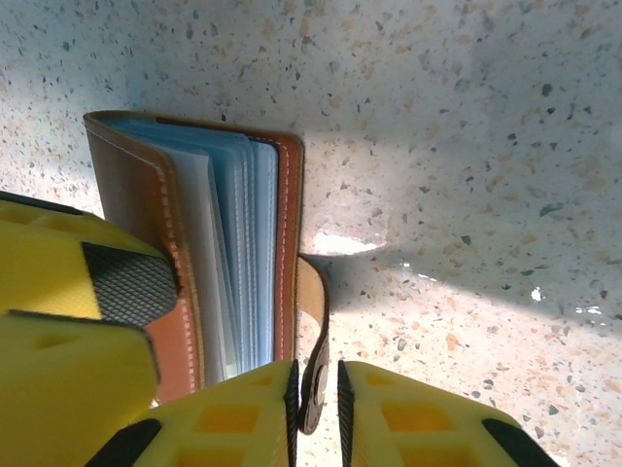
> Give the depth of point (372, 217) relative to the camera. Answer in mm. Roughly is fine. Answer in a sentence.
As far as I can tell, point (372, 217) is 114 mm from the camera.
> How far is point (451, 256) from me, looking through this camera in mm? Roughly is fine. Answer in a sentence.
Seen from the camera, point (451, 256) lies at a depth of 108 mm.
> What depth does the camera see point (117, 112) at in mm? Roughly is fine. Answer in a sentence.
The camera sees point (117, 112) at a depth of 137 mm.
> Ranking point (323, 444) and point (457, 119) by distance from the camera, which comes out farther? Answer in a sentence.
Measured from the camera, the farther of point (323, 444) and point (457, 119) is point (323, 444).
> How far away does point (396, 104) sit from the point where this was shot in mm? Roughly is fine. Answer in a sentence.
The z-distance from the camera to point (396, 104) is 99 mm.
